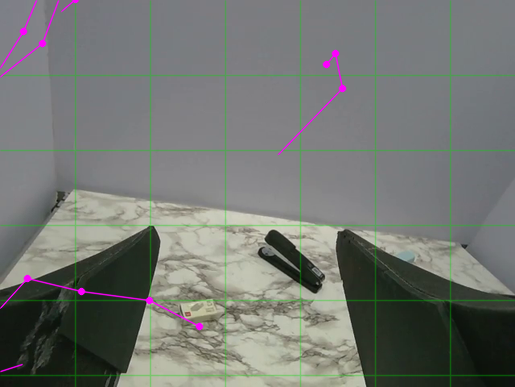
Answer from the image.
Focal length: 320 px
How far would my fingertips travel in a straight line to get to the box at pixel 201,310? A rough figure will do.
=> Roughly 0.40m.
